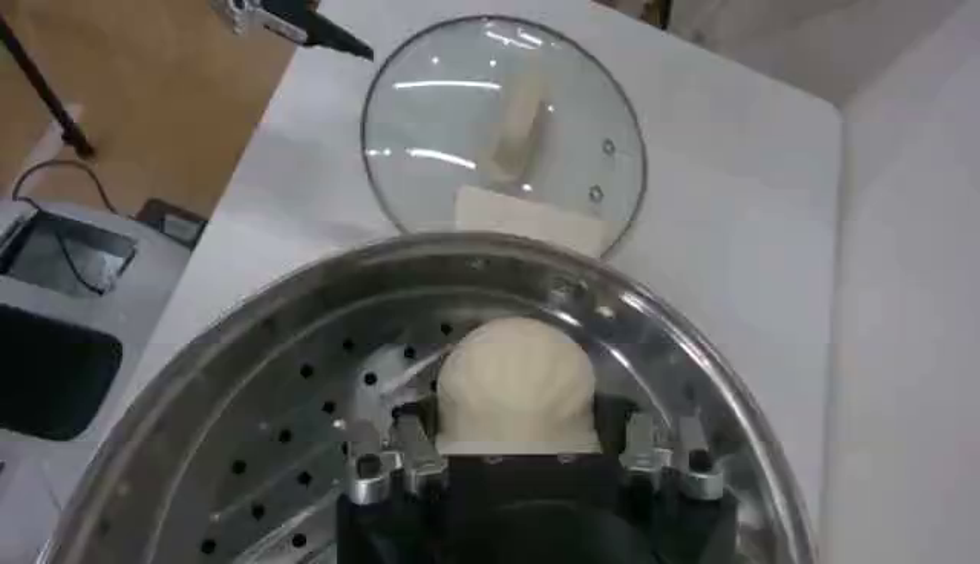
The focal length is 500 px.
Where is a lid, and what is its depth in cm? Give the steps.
Position in the image: (481, 104)
Edge pixels: (364, 115), (641, 141)
Size in the image = sqrt((641 - 364)^2 + (141 - 115)^2) = 278 px
True size: about 27.4 cm
Depth = focal length * true size / size in the image = 500 * 27.4 / 278 = 49.3 cm
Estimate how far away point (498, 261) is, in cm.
23.5
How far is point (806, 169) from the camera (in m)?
0.548
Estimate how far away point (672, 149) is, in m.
0.516
